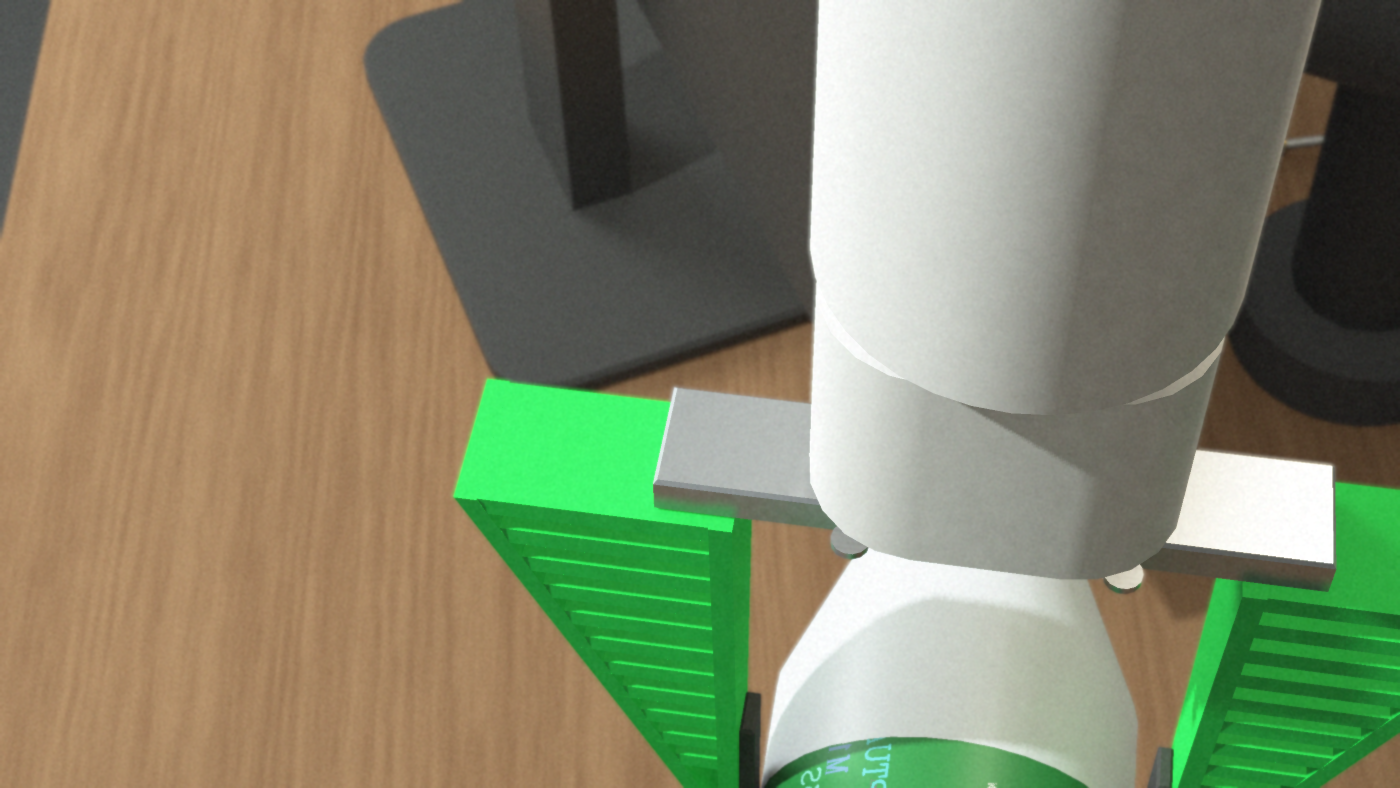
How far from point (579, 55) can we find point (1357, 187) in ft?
0.93

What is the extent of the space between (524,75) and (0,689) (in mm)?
314

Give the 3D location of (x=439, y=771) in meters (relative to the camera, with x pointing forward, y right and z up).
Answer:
(0.767, -0.087, -0.126)

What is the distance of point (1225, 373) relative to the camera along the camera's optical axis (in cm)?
86.1

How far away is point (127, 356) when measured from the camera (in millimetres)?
883

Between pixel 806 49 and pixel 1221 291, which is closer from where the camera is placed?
pixel 1221 291

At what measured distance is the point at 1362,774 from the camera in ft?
2.48

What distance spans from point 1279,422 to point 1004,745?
529 mm

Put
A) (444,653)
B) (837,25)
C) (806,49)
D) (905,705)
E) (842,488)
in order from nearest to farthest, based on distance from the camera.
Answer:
(837,25), (842,488), (905,705), (806,49), (444,653)

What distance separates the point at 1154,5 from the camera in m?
0.20

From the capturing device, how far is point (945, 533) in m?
0.28

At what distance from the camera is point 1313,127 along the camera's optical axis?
0.94 m

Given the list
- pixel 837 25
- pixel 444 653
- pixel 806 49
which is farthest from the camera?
pixel 444 653

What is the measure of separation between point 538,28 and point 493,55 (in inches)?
4.34

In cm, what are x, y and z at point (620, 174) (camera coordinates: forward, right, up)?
(90.4, -3.1, 8.7)

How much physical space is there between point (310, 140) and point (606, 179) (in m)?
0.14

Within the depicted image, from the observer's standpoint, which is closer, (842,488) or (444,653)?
(842,488)

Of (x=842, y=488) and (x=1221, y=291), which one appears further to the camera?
(x=842, y=488)

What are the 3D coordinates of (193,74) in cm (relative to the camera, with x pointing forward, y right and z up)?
(98.0, -21.7, 13.7)

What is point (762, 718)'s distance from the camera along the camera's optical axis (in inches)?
30.52

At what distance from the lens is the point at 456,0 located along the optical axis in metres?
1.00

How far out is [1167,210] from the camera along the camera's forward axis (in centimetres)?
22.2

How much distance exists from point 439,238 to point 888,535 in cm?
64.2
